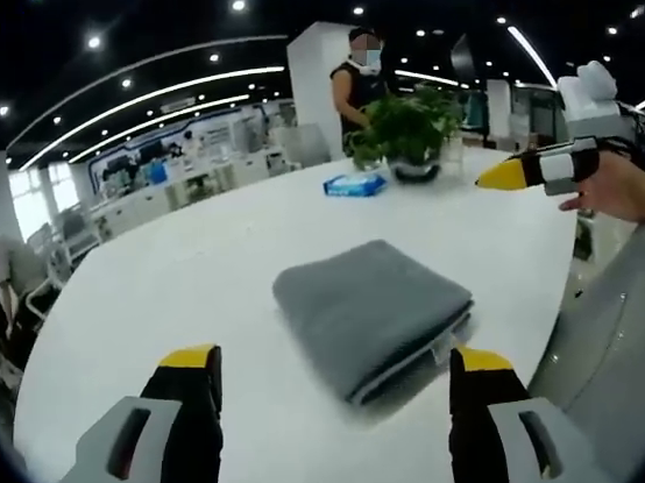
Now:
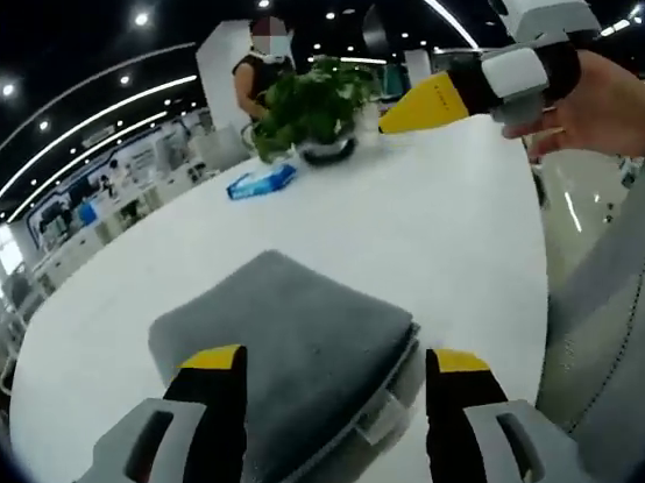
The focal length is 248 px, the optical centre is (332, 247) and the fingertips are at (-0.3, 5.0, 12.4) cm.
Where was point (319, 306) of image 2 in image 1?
[413, 280]
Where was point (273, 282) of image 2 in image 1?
[383, 260]
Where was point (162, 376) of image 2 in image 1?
[288, 316]
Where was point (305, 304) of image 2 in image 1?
[406, 276]
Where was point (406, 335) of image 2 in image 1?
[465, 307]
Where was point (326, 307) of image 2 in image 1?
[417, 282]
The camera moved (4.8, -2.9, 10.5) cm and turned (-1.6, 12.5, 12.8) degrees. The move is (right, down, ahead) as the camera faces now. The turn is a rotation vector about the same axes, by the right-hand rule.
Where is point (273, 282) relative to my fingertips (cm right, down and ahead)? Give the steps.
Same point in image 1: (383, 260)
Lens distortion: too large to triangulate
Estimated depth ≈ 20.6 cm
Right of the camera ≈ -5.1 cm
Down from the camera ≈ 3.0 cm
Offset = (right, down, depth) − fingertips = (-5.1, 3.0, 20.6) − (-0.3, 5.0, 12.4) = (-4.8, -2.0, 8.2) cm
Between the fingers? no
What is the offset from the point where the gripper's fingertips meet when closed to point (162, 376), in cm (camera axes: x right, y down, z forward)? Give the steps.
Same point in image 1: (288, 316)
Lens distortion: too large to triangulate
Estimated depth ≈ 14.8 cm
Right of the camera ≈ -14.2 cm
Down from the camera ≈ 10.7 cm
Offset = (right, down, depth) − fingertips = (-14.2, 10.7, 14.8) − (-0.3, 5.0, 12.4) = (-13.9, 5.7, 2.4) cm
Between the fingers? no
